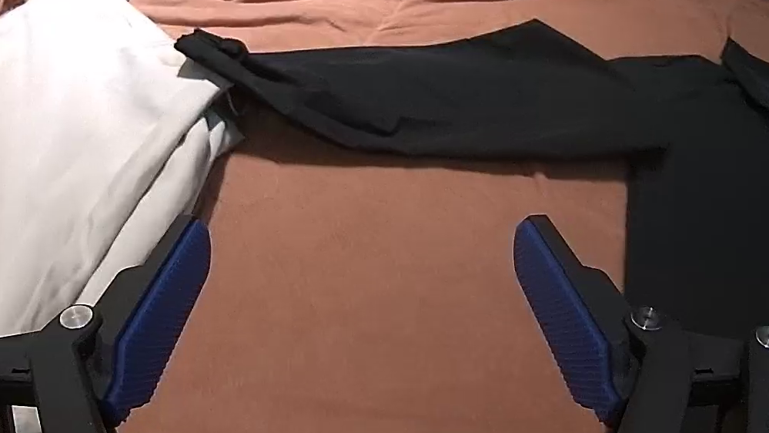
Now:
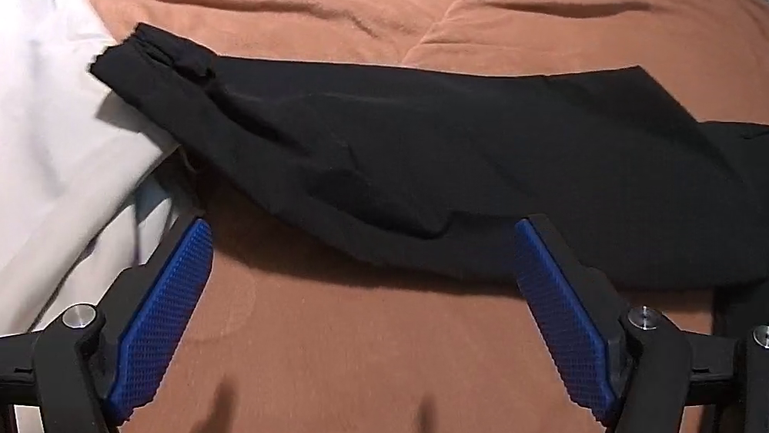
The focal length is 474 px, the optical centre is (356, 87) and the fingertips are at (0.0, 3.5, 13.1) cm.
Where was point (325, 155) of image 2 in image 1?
[312, 85]
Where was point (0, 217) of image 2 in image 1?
[120, 137]
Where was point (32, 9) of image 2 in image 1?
[118, 31]
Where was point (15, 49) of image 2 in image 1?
[111, 54]
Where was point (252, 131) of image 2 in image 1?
[268, 78]
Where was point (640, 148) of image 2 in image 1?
[540, 72]
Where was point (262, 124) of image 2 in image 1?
[275, 73]
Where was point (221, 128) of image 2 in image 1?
[250, 76]
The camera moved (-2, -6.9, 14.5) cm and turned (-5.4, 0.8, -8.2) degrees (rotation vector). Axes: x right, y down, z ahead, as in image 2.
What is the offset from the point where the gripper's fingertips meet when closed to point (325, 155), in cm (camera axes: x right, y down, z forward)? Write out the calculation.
Match in image 1: (312, 85)
Lens distortion: small
Corrected for the turn = (312, 85) rotated by (5.4, -0.8, 8.2) degrees = (309, 34)
Shift in y = 34 − 155 = -121 px
Pixels from centre = 34 − 87 = -53 px
Depth = (focal length × move down − pixels from centre × move ahead) ÷ shift = (474 × (-6.9) − (-53) × 14.5) ÷ (-121) = (-3270.6 − (-768.5)) ÷ (-121) = -2502.1 ÷ (-121) = 20.7 cm
Right of the camera = (x − centre x) × depth ÷ focal length = (325 − 356) × 20.7 ÷ 474 = -1.4 cm
Down from the camera = (y − centre y) × depth ÷ focal length = (155 − 87) × 20.7 ÷ 474 = 3.0 cm
Offset = (right, down, depth) − fingertips = (-1.4, 3.0, 20.7) − (0.0, 3.5, 13.1) = (-1.4, -0.5, 7.6) cm
If I closed now, would that point be between the fingertips? no
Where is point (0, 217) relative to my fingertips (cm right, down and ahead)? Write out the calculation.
Match in image 1: (120, 137)
Lens distortion: too large to triangulate
Depth by eye ≈ 14.0 cm
Right of the camera ≈ -13.8 cm
Down from the camera ≈ 5.0 cm
Offset = (right, down, depth) − fingertips = (-13.8, 5.0, 14.0) − (0.0, 3.5, 13.1) = (-13.8, 1.5, 0.9) cm
If I closed now, would that point be between the fingertips? no
